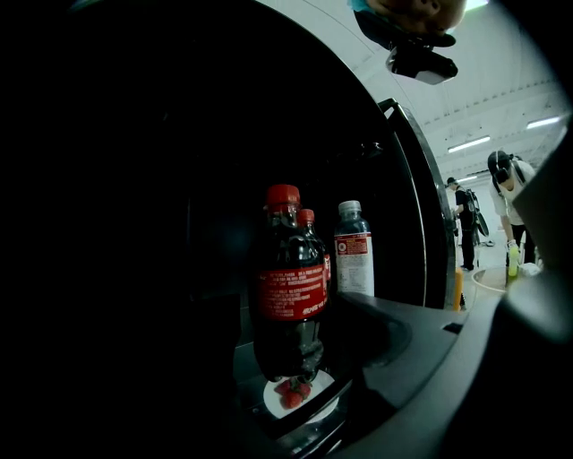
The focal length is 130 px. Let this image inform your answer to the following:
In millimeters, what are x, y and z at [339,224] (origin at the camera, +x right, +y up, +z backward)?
(90, 7, -229)

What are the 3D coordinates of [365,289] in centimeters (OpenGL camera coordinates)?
(12.1, -9.5, -18.5)

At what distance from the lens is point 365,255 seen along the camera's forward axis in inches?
7.52

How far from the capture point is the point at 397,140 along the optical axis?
0.609ft

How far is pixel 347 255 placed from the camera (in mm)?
205

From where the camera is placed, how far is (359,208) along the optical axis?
0.224 meters

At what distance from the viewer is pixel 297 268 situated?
85 mm

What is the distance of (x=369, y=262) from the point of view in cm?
19.1

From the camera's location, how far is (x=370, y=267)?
0.190 meters

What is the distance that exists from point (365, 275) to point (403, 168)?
19.7 centimetres

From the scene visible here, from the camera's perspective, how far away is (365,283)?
186 mm

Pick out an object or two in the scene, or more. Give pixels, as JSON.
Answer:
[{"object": "fridge door", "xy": [421, 206]}, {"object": "cola bottle", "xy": [292, 287]}]
